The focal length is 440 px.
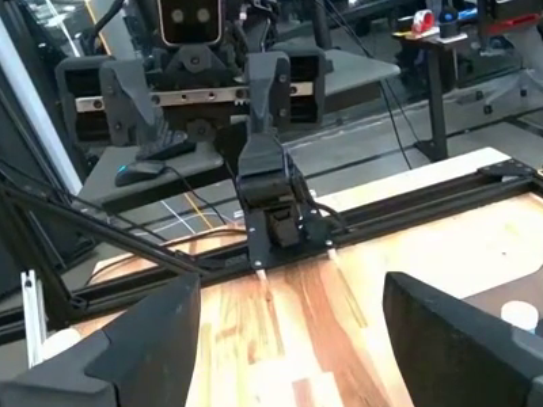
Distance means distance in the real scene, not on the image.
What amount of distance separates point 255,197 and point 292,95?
0.898 feet

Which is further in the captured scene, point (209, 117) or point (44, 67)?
point (44, 67)

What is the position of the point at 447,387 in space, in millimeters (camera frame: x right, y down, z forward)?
(31, 32, 77)

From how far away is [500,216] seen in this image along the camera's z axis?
0.61m

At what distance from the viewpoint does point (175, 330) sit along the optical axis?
8.1cm

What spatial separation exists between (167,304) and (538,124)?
10.312ft

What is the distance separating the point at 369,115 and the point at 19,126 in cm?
253.0

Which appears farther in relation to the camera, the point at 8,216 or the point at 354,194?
the point at 354,194

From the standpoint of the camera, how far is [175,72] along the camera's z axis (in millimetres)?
296

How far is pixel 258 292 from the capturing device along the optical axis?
1.978 feet

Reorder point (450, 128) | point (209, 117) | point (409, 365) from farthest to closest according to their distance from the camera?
point (450, 128), point (209, 117), point (409, 365)

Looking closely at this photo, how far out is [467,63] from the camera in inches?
135.20

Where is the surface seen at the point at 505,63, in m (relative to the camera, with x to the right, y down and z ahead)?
(1.745, -1.048, 3.347)

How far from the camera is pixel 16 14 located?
3.09m

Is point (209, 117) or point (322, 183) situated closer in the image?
point (209, 117)

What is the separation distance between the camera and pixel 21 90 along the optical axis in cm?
298.9

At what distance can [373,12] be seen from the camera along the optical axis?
333.1cm

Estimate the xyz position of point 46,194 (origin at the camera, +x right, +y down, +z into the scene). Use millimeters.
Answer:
(-302, -12, 580)

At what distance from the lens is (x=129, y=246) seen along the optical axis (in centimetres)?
61.9

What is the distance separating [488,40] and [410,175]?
169.6 cm

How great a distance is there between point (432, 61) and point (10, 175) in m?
2.33

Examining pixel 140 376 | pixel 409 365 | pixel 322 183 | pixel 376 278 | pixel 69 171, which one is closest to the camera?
pixel 140 376

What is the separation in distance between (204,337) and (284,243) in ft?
0.58
